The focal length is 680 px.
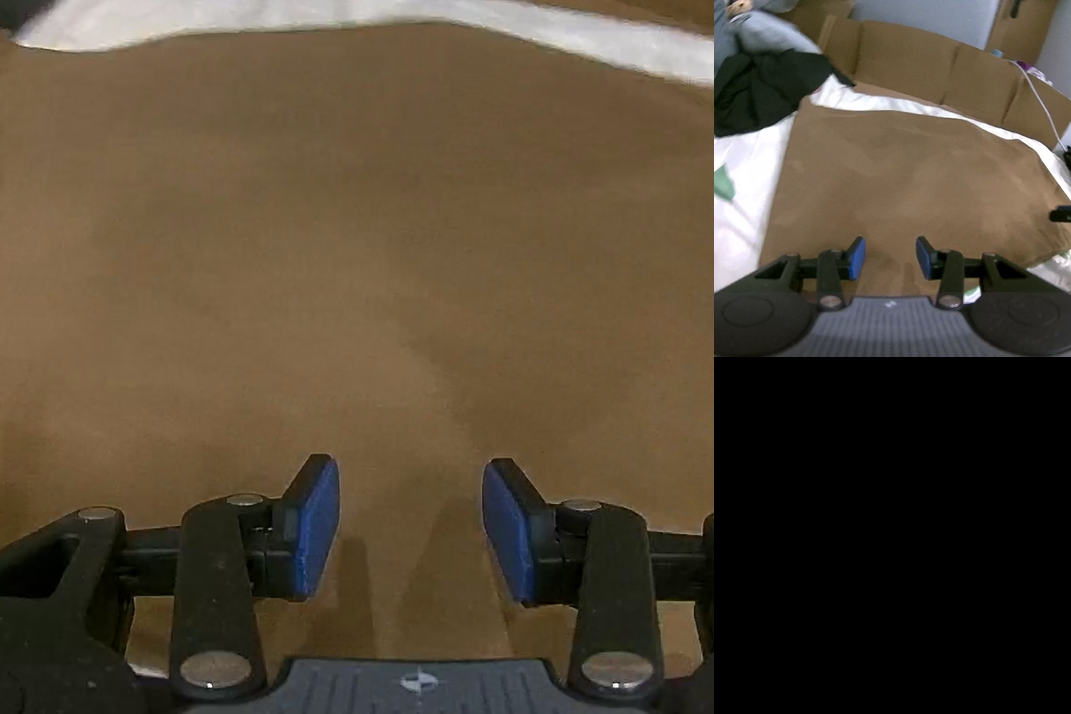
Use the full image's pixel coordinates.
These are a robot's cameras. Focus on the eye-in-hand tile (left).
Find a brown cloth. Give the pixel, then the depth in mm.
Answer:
[357, 240], 276 mm

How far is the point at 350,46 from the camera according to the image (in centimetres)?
36.6

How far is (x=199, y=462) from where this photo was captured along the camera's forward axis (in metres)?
0.23

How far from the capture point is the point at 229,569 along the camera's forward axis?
0.261 feet

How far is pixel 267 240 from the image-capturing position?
0.940 ft

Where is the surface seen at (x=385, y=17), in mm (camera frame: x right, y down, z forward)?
(16, -223, 412)

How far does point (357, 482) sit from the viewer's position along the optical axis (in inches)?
8.30

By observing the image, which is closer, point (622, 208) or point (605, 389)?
point (605, 389)

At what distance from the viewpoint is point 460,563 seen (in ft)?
0.62

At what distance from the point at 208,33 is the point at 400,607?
1.236 feet

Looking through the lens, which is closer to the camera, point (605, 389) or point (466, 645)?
point (466, 645)

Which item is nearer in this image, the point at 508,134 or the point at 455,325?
the point at 455,325

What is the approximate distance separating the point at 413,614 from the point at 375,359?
3.63 inches

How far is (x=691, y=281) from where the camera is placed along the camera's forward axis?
0.758 feet

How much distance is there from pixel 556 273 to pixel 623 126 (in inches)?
3.99

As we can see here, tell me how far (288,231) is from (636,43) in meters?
0.25

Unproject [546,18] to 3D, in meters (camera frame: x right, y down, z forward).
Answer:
(0.119, -0.217, 0.390)

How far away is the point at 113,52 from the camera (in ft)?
1.35
